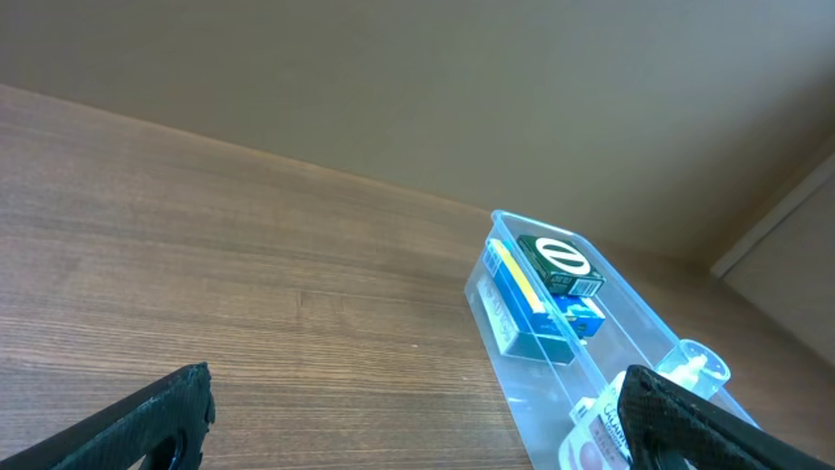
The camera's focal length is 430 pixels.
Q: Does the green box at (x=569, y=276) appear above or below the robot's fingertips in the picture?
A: above
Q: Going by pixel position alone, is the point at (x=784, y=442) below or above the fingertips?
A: below
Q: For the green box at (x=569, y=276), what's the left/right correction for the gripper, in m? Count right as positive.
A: +0.136
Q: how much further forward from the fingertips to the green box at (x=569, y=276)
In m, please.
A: 0.257
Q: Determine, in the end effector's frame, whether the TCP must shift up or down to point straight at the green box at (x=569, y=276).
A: down
